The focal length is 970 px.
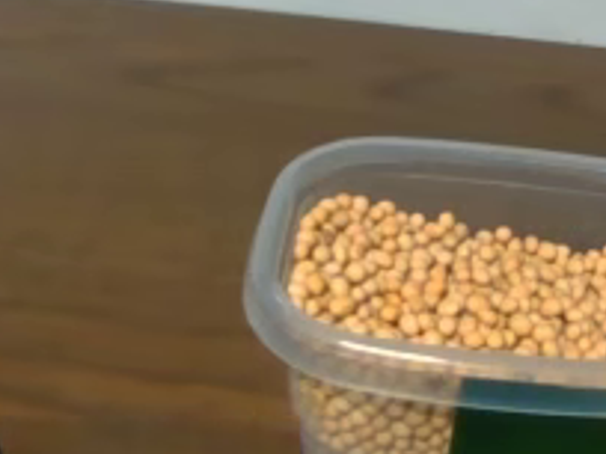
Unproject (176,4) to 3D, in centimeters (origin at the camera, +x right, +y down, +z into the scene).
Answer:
(-7.5, -13.8, 61.3)

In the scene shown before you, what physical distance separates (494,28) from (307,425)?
380 mm

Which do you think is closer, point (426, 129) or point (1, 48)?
point (426, 129)

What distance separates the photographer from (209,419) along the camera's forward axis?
329 millimetres

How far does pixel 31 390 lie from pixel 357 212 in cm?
12.2

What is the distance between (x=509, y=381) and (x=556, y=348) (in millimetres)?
39

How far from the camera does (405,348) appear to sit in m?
0.250

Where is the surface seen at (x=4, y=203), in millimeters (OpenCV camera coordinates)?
(-121, -10, 431)

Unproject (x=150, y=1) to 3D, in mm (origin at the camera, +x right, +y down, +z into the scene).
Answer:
(-91, -140, 616)

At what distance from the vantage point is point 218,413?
331mm

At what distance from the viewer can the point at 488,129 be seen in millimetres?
498

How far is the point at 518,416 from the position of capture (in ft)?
0.841

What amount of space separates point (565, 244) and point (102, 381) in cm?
16.5

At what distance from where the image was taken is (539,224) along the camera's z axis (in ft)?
1.098

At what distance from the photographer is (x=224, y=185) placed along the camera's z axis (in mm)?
445

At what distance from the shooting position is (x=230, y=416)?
0.330 meters

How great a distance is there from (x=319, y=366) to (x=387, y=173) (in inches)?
3.83

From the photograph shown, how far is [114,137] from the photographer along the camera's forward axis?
1.566 feet

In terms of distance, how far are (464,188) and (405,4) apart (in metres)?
0.292
